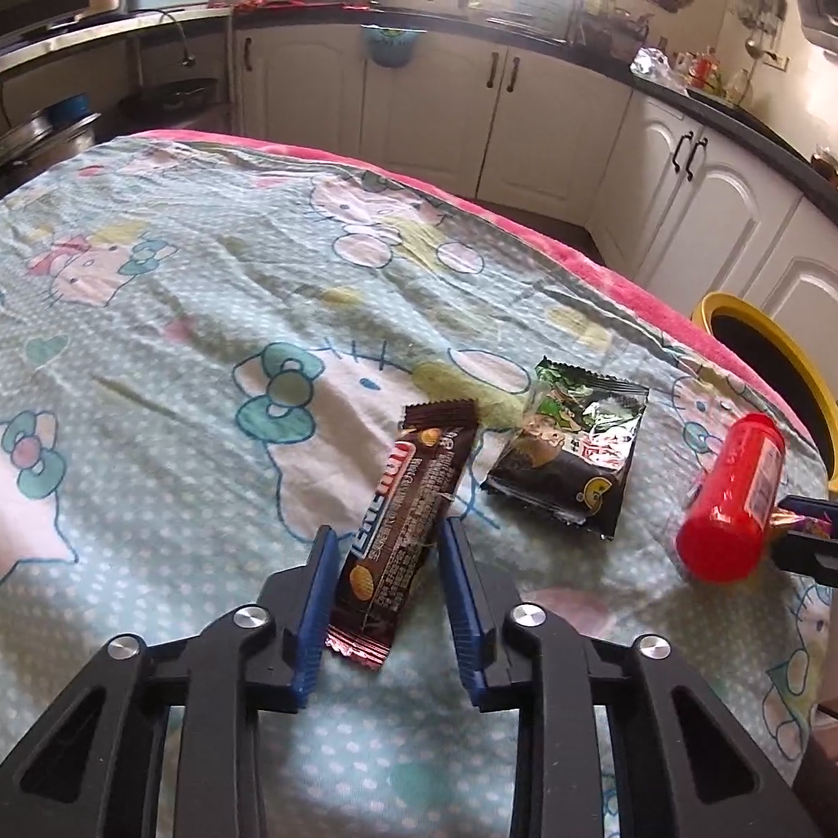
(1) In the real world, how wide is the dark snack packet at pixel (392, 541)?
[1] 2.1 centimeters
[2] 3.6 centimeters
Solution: 1
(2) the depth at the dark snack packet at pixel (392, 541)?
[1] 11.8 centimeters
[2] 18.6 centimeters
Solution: 1
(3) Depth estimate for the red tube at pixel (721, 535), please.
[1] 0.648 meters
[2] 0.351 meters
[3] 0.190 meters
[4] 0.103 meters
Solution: 4
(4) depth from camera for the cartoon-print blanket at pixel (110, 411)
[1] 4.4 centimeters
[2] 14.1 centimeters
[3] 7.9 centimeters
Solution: 2
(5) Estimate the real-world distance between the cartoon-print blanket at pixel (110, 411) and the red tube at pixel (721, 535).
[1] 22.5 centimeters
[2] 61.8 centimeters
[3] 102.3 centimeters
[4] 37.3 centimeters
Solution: 1
